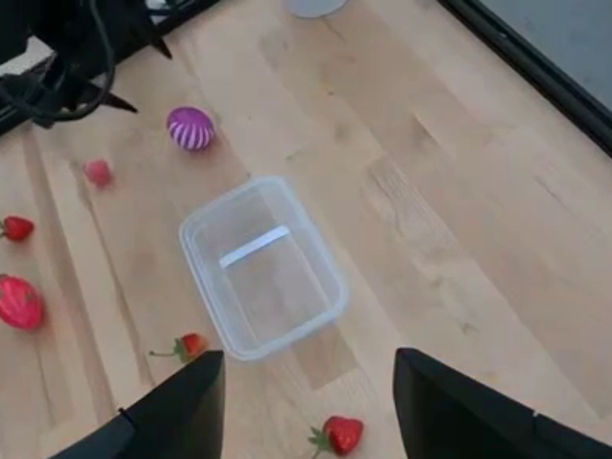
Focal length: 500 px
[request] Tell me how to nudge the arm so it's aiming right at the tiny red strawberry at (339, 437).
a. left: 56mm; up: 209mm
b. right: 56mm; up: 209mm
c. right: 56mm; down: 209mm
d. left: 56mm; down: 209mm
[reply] c
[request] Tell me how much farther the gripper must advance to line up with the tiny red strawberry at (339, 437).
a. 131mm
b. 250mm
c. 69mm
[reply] b
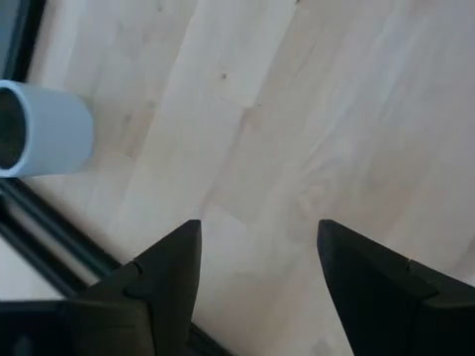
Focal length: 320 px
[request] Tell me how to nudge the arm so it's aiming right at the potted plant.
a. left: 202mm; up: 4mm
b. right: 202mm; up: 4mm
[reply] a
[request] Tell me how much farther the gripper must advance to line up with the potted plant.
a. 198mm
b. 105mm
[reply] a
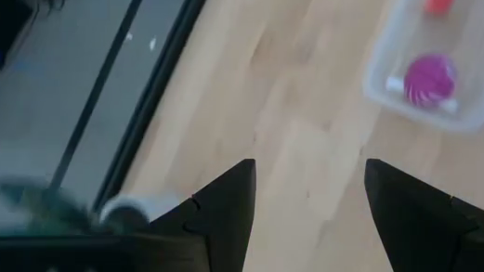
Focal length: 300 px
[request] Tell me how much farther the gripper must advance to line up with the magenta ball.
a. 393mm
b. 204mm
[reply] b
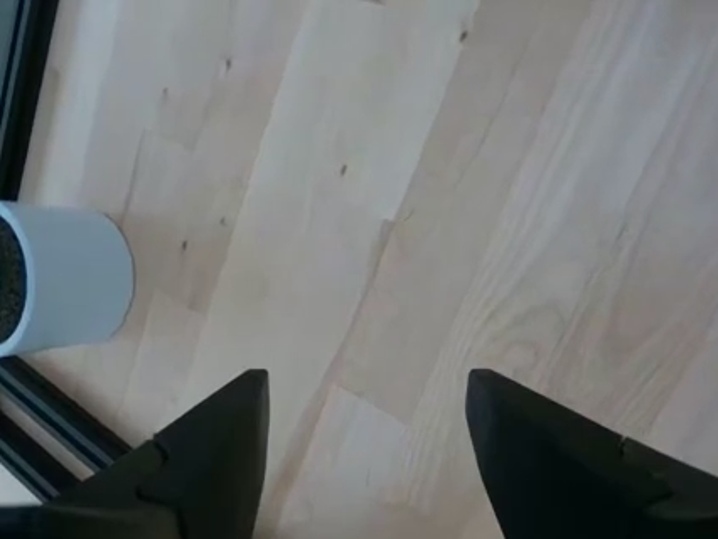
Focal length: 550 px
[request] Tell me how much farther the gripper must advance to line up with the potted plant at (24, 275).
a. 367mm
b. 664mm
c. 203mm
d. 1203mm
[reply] c
